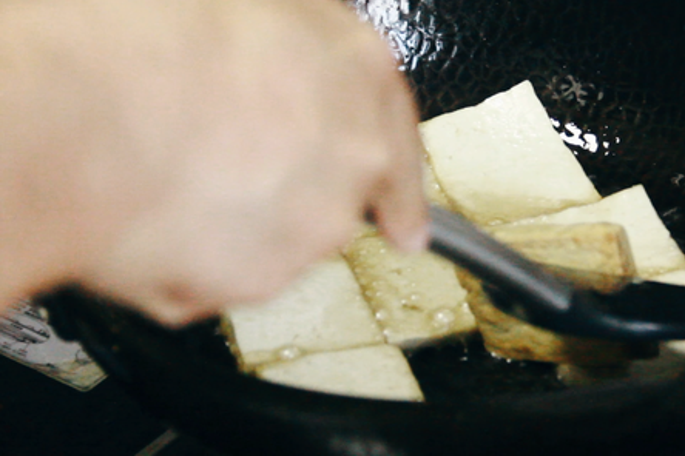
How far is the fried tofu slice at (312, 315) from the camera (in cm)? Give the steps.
Opposite edges: (236, 359), (364, 297)
Real size ≈ 4.8 cm
Size in the image = √((364 − 236)² + (359 − 297)²) = 142 px
Focal length ≈ 2000 px
Depth = focal length × real size / size in the image = 2000 × 4.8 / 142 = 67.6 cm
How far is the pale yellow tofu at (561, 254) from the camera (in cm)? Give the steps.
Opposite edges: (496, 238), (627, 234)
Real size ≈ 4.3 cm
Size in the image = √((627 − 496)² + (238 − 234)²) = 131 px
Depth = focal length × real size / size in the image = 2000 × 4.3 / 131 = 65.6 cm
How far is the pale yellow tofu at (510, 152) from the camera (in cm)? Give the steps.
Opposite edges: (442, 189), (562, 140)
Real size ≈ 4.8 cm
Size in the image = √((562 − 442)² + (189 − 140)²) = 130 px
Depth = focal length × real size / size in the image = 2000 × 4.8 / 130 = 73.8 cm
